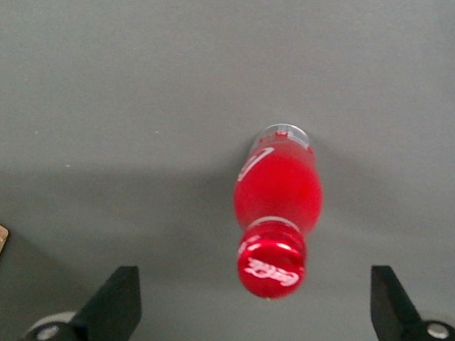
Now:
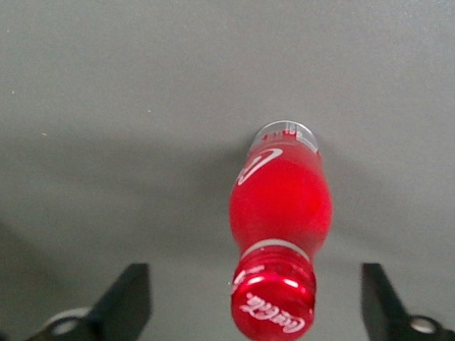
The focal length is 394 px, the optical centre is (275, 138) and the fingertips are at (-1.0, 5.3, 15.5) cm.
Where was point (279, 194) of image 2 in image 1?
[272, 183]
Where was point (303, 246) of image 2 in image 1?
[296, 221]
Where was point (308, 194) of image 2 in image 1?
[299, 181]
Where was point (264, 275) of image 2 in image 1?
[261, 242]
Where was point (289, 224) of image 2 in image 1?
[282, 205]
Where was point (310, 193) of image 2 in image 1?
[301, 180]
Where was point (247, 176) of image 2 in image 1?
[245, 173]
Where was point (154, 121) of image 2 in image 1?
[161, 141]
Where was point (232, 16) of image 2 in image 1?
[219, 38]
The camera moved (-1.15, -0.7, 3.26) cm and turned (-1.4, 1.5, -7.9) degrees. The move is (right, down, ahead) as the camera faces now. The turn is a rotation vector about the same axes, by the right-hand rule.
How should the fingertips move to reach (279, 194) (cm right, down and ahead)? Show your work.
Match in image 1: (272, 183)
Lens distortion: small
Without the rotation = (272, 183) rotated by (1.4, -1.5, 7.9) degrees = (256, 172)
Shift in x = 256 - 279 = -23 px
Pixels from centre = 256 - 275 = -19 px
Depth = (focal length * move right - pixels from centre * move ahead) / shift = (394 * (-1.15) - (-19) * 3.26) / (-23) = (-453.1 - (-61.94)) / (-23) = -391.16 / (-23) = 17.0 cm
Right of the camera = (x - centre x) * depth / focal length = (279 - 275) * 17.0 / 394 = 0.2 cm
Down from the camera = (y - centre y) * depth / focal length = (194 - 138) * 17.0 / 394 = 2.4 cm
From the fingertips = (right, down, depth) - fingertips = (0.2, 2.4, 17.0) - (-1.0, 5.3, 15.5) = (1.2, -2.9, 1.5) cm
If I closed now, would that point be between the fingertips? no
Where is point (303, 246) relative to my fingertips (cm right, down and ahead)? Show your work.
Match in image 1: (296, 221)
Lens distortion: small
Without the rotation = (296, 221) rotated by (1.4, -1.5, 7.9) degrees = (275, 212)
Shift in y = 212 - 246 = -34 px
Pixels from centre = 212 - 138 = 74 px
Depth = (focal length * move down - pixels from centre * move ahead) / shift = (394 * (-0.7) - 74 * 3.26) / (-34) = (-275.8 - 241.24) / (-34) = -517.04 / (-34) = 15.2 cm
Right of the camera = (x - centre x) * depth / focal length = (303 - 275) * 15.2 / 394 = 1.1 cm
Down from the camera = (y - centre y) * depth / focal length = (246 - 138) * 15.2 / 394 = 4.2 cm
From the fingertips = (right, down, depth) - fingertips = (1.1, 4.2, 15.2) - (-1.0, 5.3, 15.5) = (2.1, -1.1, -0.3) cm
If I closed now, would that point be between the fingertips? maybe
